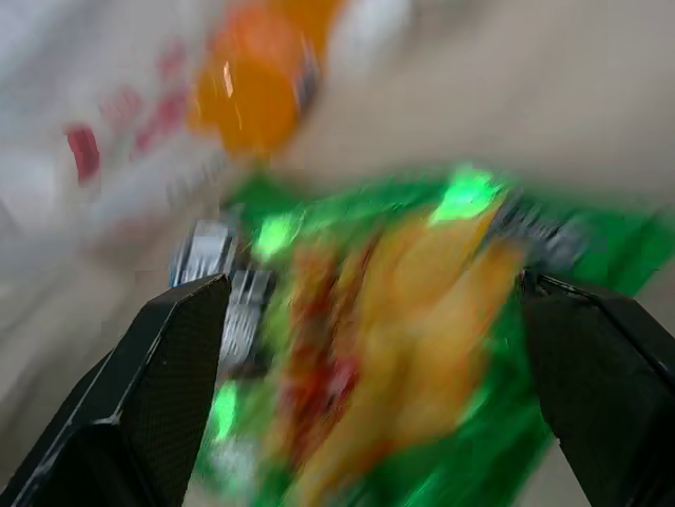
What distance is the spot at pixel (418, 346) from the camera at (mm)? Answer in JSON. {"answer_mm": 110}
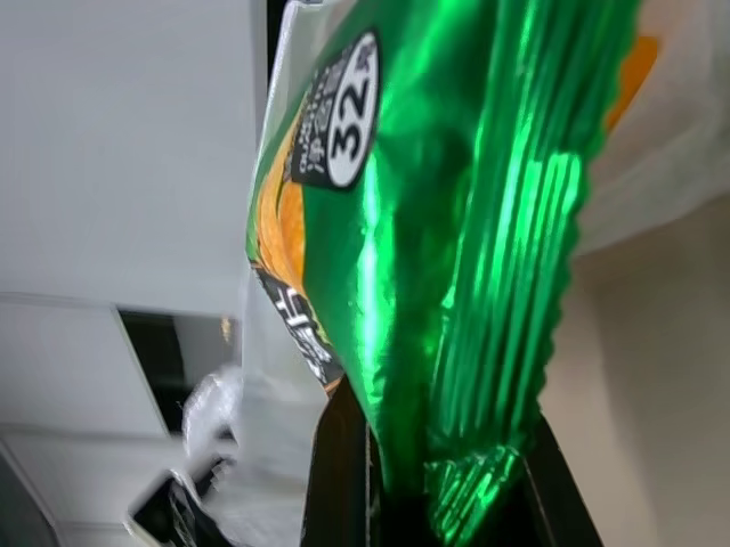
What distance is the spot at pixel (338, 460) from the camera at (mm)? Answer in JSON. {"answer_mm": 62}
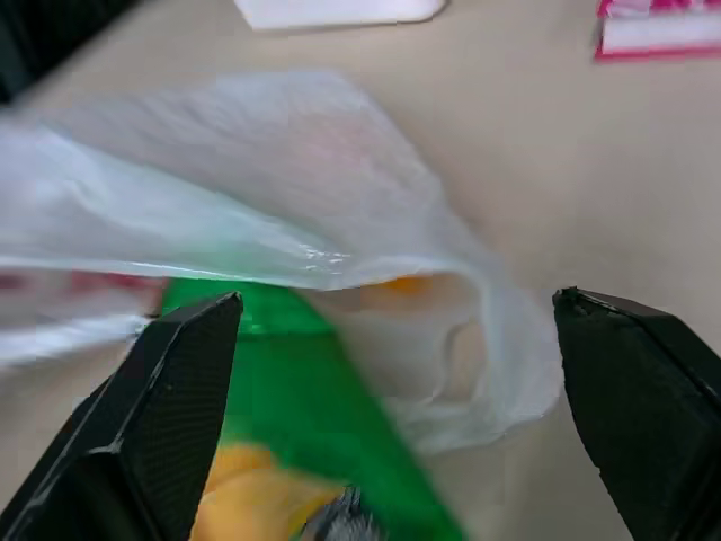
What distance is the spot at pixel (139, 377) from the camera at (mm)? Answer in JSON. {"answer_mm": 63}
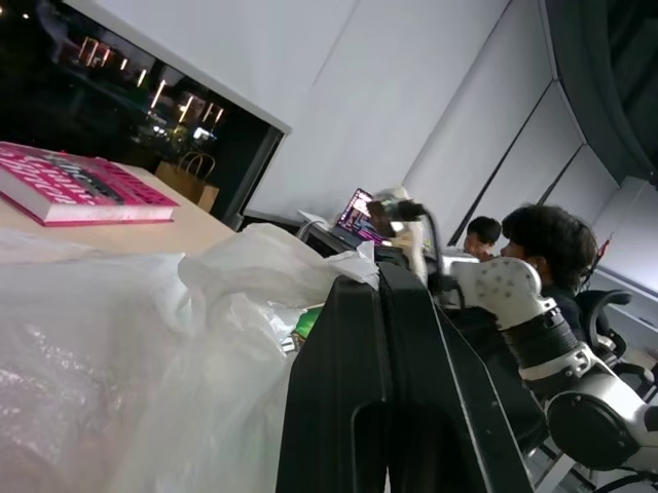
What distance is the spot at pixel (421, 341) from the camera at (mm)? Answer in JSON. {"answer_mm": 65}
